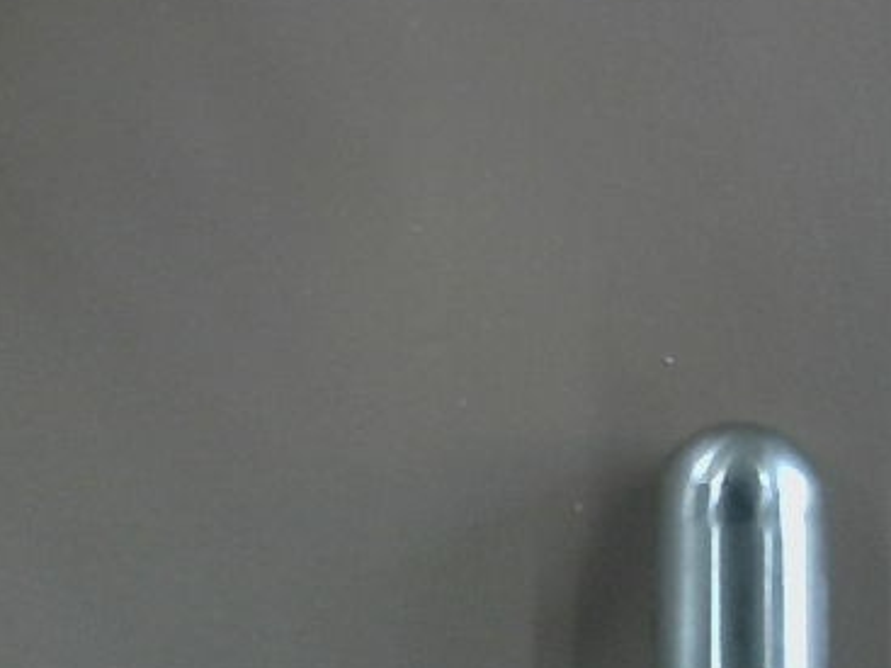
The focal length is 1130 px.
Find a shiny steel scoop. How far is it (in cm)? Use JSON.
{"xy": [744, 586], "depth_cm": 15.5}
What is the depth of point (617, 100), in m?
0.181
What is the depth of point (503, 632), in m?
0.174
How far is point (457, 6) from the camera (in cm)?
18.4
